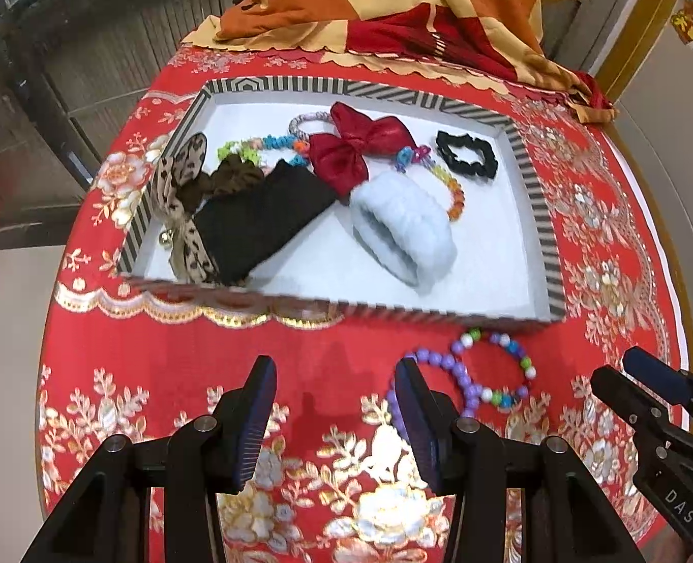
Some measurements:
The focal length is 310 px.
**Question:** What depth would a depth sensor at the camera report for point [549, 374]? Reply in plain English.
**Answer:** Close to 213 mm.

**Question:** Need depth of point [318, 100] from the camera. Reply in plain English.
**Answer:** The camera is 287 mm from point [318, 100].

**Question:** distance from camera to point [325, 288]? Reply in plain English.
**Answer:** 219 mm.

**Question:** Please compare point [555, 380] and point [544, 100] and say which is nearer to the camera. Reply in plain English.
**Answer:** Point [555, 380] is closest.

